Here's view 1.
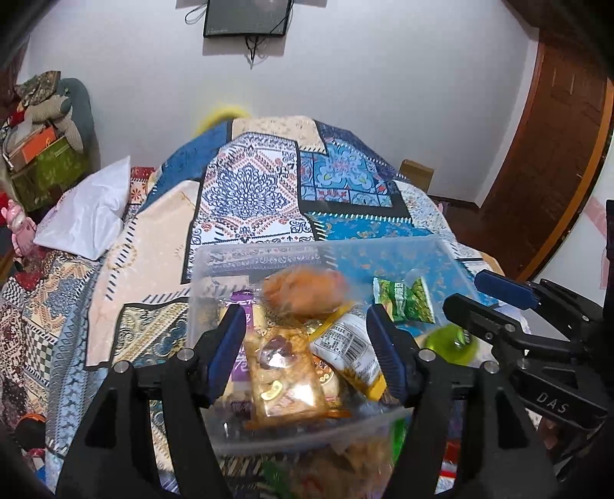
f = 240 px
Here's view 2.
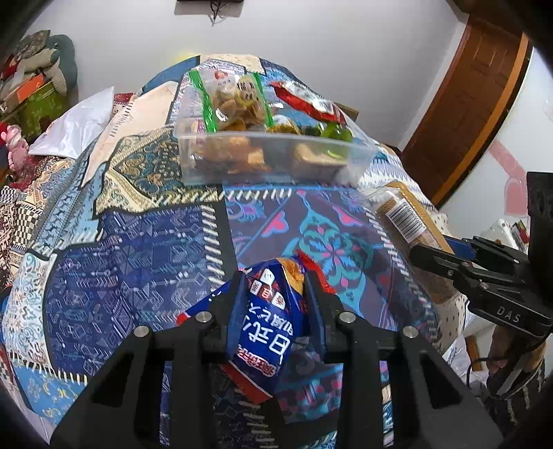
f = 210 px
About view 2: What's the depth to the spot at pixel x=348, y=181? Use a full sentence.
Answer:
The spot at pixel x=348, y=181 appears at a camera distance of 30.5 cm.
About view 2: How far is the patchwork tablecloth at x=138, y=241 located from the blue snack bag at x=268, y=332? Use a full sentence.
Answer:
The distance of the patchwork tablecloth at x=138, y=241 from the blue snack bag at x=268, y=332 is about 15.0 cm.
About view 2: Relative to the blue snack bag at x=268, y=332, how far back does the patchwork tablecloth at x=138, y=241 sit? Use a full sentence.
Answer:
The depth of the patchwork tablecloth at x=138, y=241 minus the depth of the blue snack bag at x=268, y=332 comes out to 7.6 cm.
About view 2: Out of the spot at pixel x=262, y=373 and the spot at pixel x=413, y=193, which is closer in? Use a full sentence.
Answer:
From the camera's viewpoint, the closer of the spot at pixel x=262, y=373 and the spot at pixel x=413, y=193 is the spot at pixel x=262, y=373.
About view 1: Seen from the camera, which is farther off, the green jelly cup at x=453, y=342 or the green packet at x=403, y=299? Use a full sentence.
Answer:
Of the green jelly cup at x=453, y=342 and the green packet at x=403, y=299, the one with the larger depth is the green packet.
